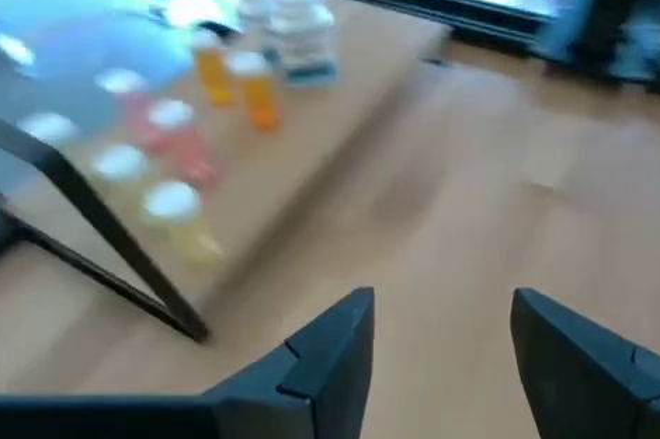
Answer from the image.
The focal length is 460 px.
### Operator check: the pink bottle near x=176, y=143 left or right of TCP?
left

### The gripper tips — how far from the yellow bottle near x=207, y=45? Measure in mm. Just the number.
383

### In the wrist camera, up or down from the end effector centerline, how far is the pink bottle near x=176, y=143? Measure in mm. Just the number. Count up as positive.
7

